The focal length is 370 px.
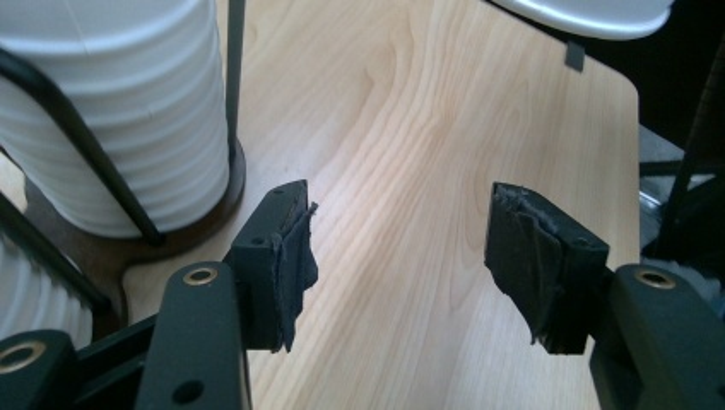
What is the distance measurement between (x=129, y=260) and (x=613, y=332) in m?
0.196

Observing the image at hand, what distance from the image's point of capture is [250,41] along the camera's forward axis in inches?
11.44

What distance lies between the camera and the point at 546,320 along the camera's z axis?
0.079 meters

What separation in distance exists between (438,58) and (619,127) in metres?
0.190

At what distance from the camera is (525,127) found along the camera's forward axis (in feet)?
1.055

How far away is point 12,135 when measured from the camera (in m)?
0.119

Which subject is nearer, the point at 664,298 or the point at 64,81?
the point at 664,298

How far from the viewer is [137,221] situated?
16.3 centimetres

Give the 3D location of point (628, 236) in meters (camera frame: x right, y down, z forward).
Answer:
(0.206, 0.024, 0.286)

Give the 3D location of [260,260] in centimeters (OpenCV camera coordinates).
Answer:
(-2.0, 1.1, 7.2)

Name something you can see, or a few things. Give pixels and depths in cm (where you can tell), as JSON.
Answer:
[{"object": "stacked cups", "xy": [111, 110], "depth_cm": 11.5}, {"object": "thin black wire holder", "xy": [86, 146]}]

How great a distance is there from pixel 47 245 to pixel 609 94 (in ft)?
1.514

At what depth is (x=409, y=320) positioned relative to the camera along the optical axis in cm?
21.0

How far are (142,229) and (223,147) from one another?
0.054m

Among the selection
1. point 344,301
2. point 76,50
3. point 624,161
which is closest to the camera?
point 76,50

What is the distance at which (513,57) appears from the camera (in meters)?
0.372

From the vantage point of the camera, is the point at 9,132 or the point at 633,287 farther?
the point at 9,132

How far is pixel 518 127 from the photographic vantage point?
320 millimetres
